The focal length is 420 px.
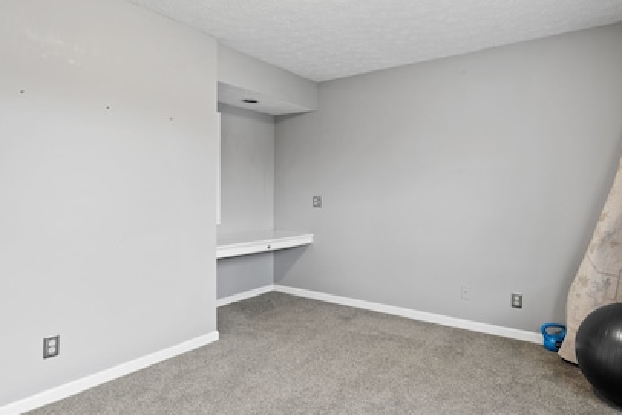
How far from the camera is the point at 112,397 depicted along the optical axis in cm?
247

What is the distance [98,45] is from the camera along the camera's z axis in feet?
8.42

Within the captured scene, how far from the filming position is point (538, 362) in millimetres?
2982

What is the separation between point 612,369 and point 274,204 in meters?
3.55

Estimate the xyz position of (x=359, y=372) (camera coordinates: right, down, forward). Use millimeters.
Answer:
(324, 1104, 2828)

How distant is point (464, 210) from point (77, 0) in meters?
3.28

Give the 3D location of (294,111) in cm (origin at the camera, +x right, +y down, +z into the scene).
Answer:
(-18, -108, 463)

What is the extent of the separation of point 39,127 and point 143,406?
1.67 meters

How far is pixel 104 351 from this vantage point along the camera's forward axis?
2.68 m

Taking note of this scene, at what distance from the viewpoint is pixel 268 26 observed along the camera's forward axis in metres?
3.07

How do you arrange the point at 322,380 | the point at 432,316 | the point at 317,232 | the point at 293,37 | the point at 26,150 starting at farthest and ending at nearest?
1. the point at 317,232
2. the point at 432,316
3. the point at 293,37
4. the point at 322,380
5. the point at 26,150

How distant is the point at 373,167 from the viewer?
167 inches

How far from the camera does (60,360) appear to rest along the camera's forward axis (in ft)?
8.08

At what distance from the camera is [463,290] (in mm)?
3734

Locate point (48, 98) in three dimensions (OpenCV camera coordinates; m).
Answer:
(-1.49, -0.62, 2.35)

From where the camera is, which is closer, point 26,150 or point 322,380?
point 26,150

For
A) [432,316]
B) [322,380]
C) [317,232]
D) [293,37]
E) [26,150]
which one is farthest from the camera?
[317,232]

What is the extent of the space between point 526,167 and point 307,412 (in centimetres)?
254

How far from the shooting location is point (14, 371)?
2.27 metres

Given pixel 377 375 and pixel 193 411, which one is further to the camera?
pixel 377 375

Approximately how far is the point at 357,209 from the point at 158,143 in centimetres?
217

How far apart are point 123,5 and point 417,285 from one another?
3306 mm

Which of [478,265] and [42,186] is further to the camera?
[478,265]
